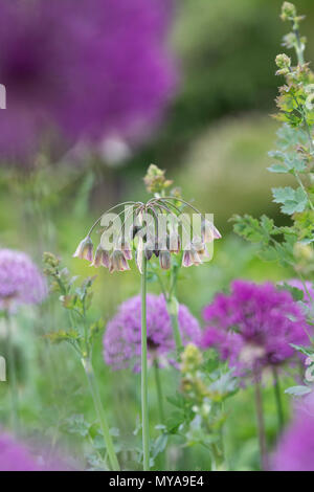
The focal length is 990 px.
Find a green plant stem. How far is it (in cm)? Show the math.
Position in the image: (143, 367)
Edge pixels: (143, 252), (146, 470)
Size in pixels = √((146 - 143)² + (470 - 252)²) = 218 px
True size ≈ 16.8 cm
Distance from the camera = focal length × true size / size in pixels = 990 × 16.8 / 218 = 76.3 cm
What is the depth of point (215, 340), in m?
0.935
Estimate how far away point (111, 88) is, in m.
0.539
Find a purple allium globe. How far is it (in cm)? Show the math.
Position in the image: (254, 327)
Edge pixels: (207, 325), (309, 329)
Size in pixels = √((309 - 207)² + (329 - 325)²) = 102 px
True size ≈ 9.4 cm
Distance from the camera = focal length × true size / size in pixels = 990 × 9.4 / 102 = 91.2 cm
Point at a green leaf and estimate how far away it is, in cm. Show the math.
Position in the image: (290, 199)
Edge pixels: (272, 193), (306, 204)
Size in pixels = √((306 - 272)² + (204 - 193)²) = 36 px
True size ≈ 3.0 cm
Distance from the camera = focal length × true size / size in pixels = 990 × 3.0 / 36 = 82.5 cm
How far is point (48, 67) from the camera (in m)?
0.527
